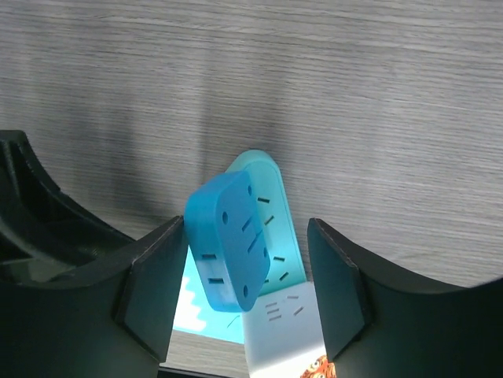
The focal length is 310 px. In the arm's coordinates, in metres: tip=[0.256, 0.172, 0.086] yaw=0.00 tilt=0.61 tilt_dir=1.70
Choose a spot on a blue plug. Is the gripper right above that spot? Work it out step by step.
Blue plug: pixel (229, 245)
Where the gripper would land: (251, 211)
Gap right in the picture ≈ -0.008 m
Gap up in the picture ≈ -0.007 m
Picture right, in the arm's axes = (cos(yaw), sin(yaw)) = (cos(0.00), sin(0.00)) = (1.000, 0.000)
Picture up, in the arm's axes = (-sin(yaw), cos(yaw)) = (0.000, 1.000)
Move = gap right × picture right + gap up × picture up = -0.008 × (1.000, 0.000) + (-0.007) × (0.000, 1.000) = (-0.008, -0.007) m
New position = tip + move = (0.256, 0.172) + (-0.008, -0.007) = (0.248, 0.165) m
Length of the move = √((-0.008)² + (-0.007)²) = 0.011 m
Lined up (within 0.02 m)? 0.011 < 0.02, so yes
